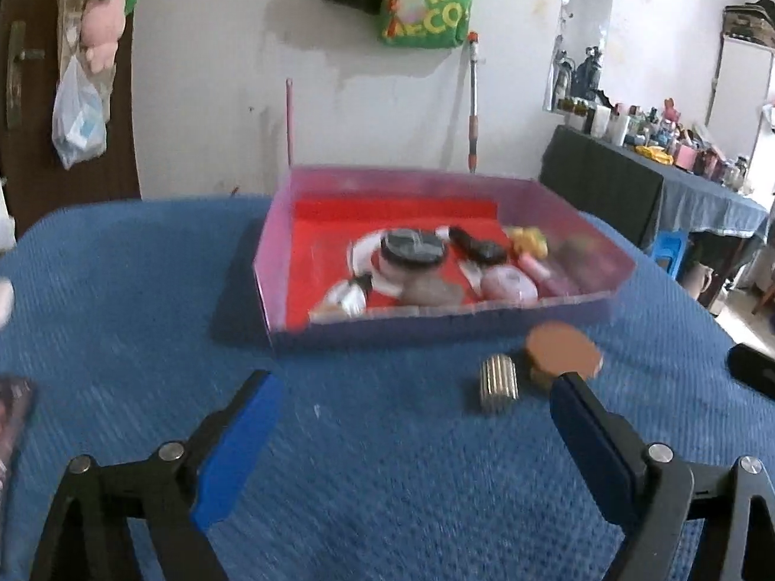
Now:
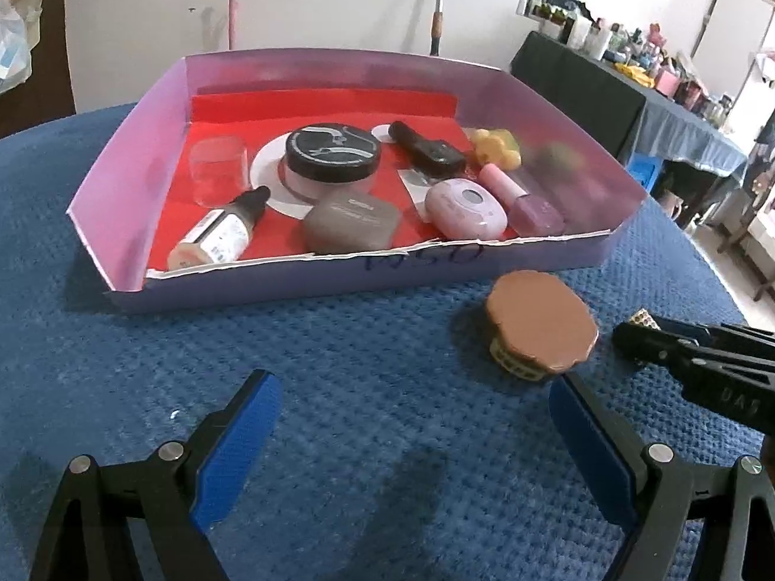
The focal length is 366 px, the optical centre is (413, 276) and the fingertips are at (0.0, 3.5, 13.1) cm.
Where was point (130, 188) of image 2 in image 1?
[272, 268]
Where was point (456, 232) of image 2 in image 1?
[503, 302]
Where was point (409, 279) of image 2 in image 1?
[473, 332]
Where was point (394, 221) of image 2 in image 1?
[460, 297]
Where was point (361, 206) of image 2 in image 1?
[437, 287]
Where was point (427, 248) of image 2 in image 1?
[485, 310]
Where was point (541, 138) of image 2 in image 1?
[563, 232]
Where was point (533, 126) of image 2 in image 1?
[557, 223]
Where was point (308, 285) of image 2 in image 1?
[408, 334]
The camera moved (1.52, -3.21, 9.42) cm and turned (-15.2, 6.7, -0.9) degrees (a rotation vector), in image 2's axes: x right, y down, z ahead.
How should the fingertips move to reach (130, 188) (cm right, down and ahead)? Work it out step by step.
In image 1: (272, 268)
Lens distortion: too large to triangulate
Depth by eye ≈ 15.2 cm
Right of the camera ≈ -15.6 cm
Down from the camera ≈ -4.8 cm
From the fingertips = (right, down, depth) - fingertips = (-15.6, -4.8, 15.2) - (0.0, 3.5, 13.1) = (-15.6, -8.3, 2.1) cm
Is that point where the fingertips would close? no
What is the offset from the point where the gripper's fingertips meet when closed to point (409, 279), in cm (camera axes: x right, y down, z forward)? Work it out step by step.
In image 1: (473, 332)
Lens distortion: small
Without the rotation = (473, 332) rotated by (15.2, -6.7, 0.9) degrees = (429, 235)
Disparity in y = 235 - 279 = -44 px
Pixels from centre = 235 - 276 = -41 px
Depth = (focal length · move down - pixels from centre · move ahead) / disparity = (366 · (-3.21) - (-41) · 9.42) / (-44) = (-1174.86 - (-386.22)) / (-44) = -788.64 / (-44) = 17.9 cm
Right of the camera = (x - centre x) · depth / focal length = (409 - 413) · 17.9 / 366 = -0.2 cm
Down from the camera = (y - centre y) · depth / focal length = (279 - 276) · 17.9 / 366 = 0.1 cm
From the fingertips = (right, down, depth) - fingertips = (-0.2, 0.1, 17.9) - (0.0, 3.5, 13.1) = (-0.2, -3.4, 4.8) cm
Is that point where the fingertips would close? no
